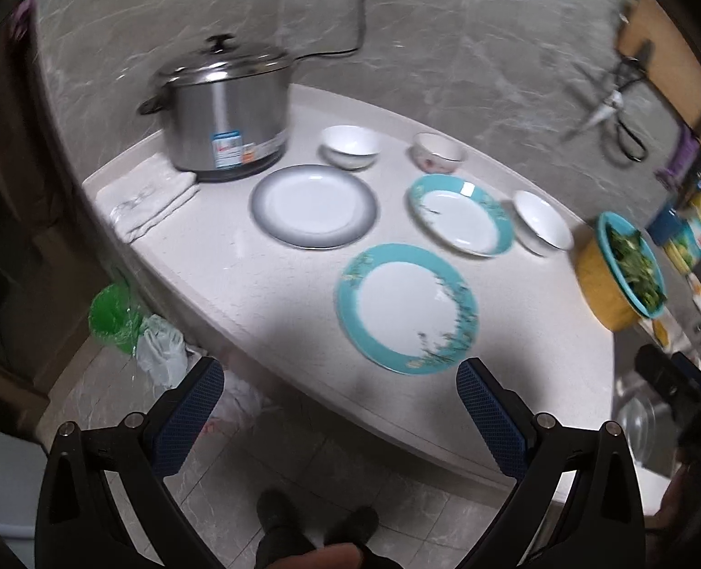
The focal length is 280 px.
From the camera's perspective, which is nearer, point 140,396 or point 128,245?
point 128,245

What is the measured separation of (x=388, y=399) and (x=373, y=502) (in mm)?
981

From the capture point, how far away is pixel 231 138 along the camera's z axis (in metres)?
0.420

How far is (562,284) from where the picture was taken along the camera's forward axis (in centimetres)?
49.8

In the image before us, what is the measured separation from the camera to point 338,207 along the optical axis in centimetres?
50.9

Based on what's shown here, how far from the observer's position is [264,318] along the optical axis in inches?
14.63

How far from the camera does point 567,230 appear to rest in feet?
1.759

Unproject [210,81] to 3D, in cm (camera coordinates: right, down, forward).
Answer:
(-21.6, -31.8, 31.7)

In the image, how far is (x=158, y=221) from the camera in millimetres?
430

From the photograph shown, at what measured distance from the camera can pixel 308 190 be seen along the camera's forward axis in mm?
520

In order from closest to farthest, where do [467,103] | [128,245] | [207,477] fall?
[128,245] → [467,103] → [207,477]

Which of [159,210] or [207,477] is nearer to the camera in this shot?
[159,210]

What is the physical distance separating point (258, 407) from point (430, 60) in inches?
52.79

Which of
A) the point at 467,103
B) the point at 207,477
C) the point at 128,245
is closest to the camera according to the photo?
the point at 128,245

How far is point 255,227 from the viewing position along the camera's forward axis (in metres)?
0.457

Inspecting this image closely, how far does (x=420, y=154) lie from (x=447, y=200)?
0.134 meters

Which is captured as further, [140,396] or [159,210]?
[140,396]

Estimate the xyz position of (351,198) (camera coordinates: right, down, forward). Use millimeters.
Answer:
(3, -166, 527)

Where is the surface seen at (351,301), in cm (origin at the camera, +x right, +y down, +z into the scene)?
(0.2, 2.4, 40.2)

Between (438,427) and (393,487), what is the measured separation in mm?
951

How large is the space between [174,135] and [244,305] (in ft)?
1.155

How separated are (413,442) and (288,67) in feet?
2.042

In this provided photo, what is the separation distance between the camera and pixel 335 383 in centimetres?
33.8
